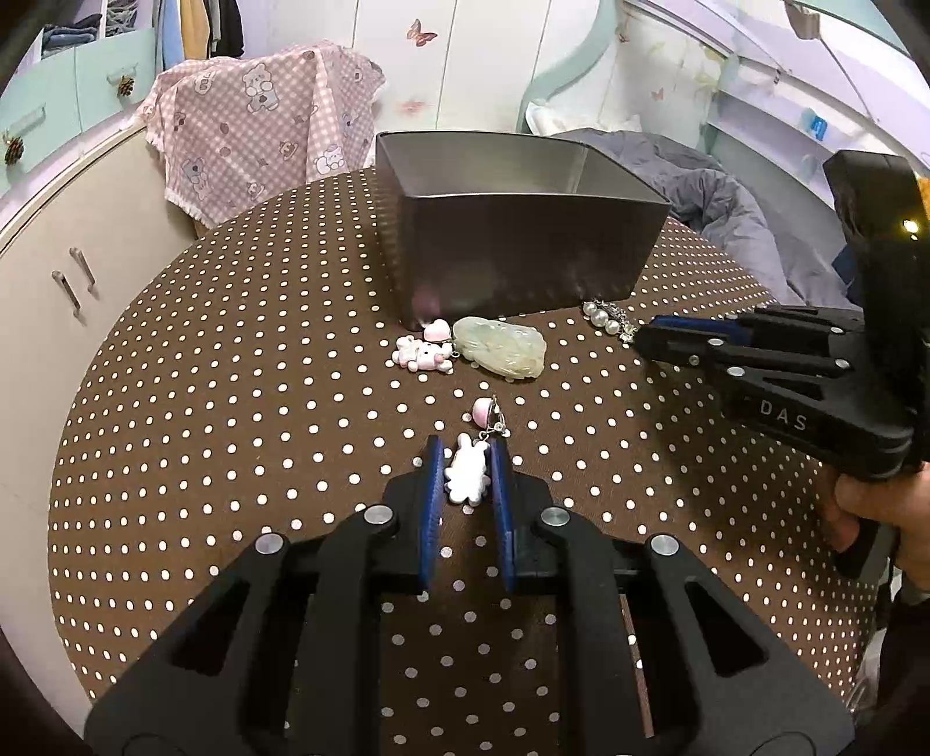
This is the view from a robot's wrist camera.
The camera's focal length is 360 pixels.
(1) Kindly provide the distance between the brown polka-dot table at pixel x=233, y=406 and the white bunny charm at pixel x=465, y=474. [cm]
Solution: 10 centimeters
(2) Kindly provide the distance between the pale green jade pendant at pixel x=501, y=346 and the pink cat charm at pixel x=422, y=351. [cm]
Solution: 3 centimeters
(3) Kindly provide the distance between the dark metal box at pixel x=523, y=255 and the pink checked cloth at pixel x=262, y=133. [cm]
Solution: 87 centimeters
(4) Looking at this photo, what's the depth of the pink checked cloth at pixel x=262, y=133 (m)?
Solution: 0.64 meters
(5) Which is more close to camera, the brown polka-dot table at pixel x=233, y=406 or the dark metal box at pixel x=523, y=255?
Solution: the brown polka-dot table
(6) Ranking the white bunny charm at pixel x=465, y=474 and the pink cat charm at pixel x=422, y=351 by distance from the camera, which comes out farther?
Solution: the pink cat charm
